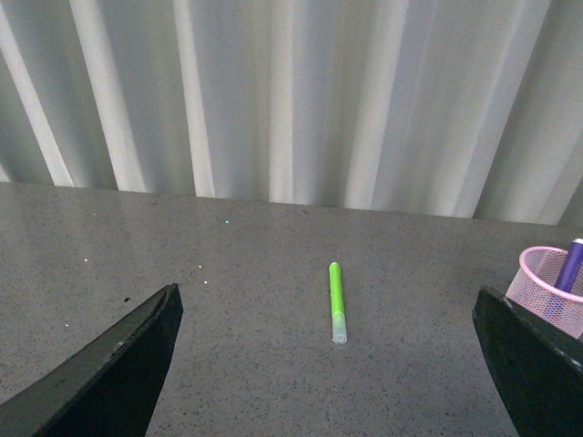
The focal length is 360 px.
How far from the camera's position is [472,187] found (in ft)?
2.126

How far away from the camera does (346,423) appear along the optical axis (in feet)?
1.094

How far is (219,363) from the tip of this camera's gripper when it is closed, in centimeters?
32.2

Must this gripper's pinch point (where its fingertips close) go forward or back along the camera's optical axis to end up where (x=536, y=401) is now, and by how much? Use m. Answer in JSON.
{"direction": "back", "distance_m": 0.025}

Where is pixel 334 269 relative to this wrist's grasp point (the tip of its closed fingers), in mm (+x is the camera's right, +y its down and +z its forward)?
(52, 42, 411)

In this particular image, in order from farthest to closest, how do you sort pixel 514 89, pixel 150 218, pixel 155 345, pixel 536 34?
1. pixel 150 218
2. pixel 514 89
3. pixel 536 34
4. pixel 155 345

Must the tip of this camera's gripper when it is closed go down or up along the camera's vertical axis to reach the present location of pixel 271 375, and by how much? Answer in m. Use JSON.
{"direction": "down", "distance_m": 0.136}

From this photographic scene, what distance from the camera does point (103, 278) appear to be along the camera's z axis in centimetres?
49.4

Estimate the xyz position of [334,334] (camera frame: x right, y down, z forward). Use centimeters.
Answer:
(5.0, 12.8, 41.9)

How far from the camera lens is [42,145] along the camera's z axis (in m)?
0.665

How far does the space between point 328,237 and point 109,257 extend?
0.338 m

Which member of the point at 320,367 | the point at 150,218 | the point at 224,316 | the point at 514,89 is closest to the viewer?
the point at 320,367

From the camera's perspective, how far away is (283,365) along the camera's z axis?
385 mm

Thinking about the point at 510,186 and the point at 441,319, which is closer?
the point at 441,319

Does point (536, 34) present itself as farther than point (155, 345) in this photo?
Yes

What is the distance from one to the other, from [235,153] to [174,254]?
0.749 ft

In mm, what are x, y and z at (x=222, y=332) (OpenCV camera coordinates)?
(-80, 126, 421)

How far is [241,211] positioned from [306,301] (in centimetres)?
25.8

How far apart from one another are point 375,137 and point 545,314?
0.347m

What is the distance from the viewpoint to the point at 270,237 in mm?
598

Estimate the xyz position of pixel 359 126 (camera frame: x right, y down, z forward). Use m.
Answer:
(0.114, -0.164, 0.607)

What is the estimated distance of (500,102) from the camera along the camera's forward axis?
0.556m

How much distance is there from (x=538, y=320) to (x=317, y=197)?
625 millimetres

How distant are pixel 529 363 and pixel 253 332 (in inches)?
14.57

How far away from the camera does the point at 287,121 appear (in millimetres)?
594

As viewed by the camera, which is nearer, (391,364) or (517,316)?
(517,316)

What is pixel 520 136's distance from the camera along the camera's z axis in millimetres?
622
